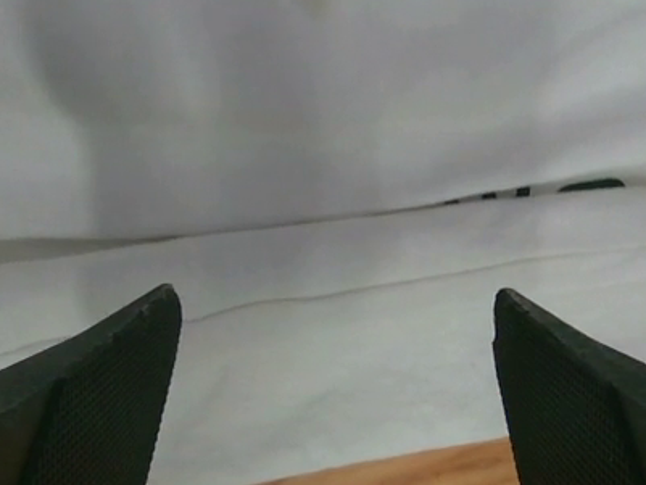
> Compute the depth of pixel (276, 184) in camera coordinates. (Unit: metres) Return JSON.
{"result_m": 0.187}
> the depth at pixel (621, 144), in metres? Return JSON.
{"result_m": 0.209}
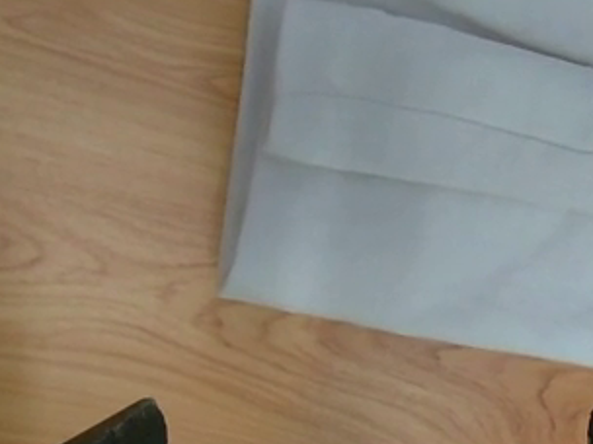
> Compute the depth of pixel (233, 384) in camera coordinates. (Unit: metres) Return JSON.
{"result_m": 0.245}
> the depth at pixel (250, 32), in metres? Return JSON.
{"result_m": 0.218}
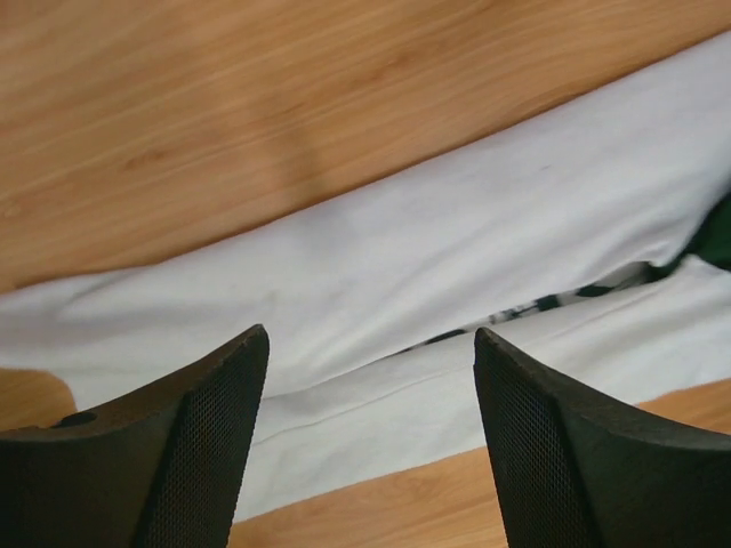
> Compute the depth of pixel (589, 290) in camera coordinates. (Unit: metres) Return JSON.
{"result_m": 0.291}
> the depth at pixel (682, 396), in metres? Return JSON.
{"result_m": 0.333}
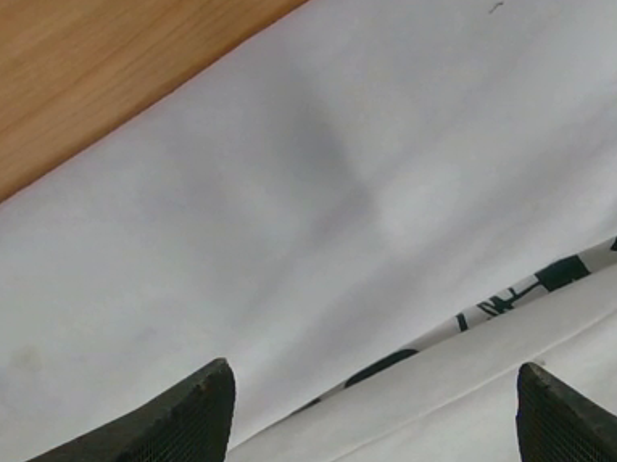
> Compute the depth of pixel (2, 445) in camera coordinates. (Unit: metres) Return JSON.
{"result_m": 0.222}
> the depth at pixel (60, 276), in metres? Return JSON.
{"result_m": 0.203}
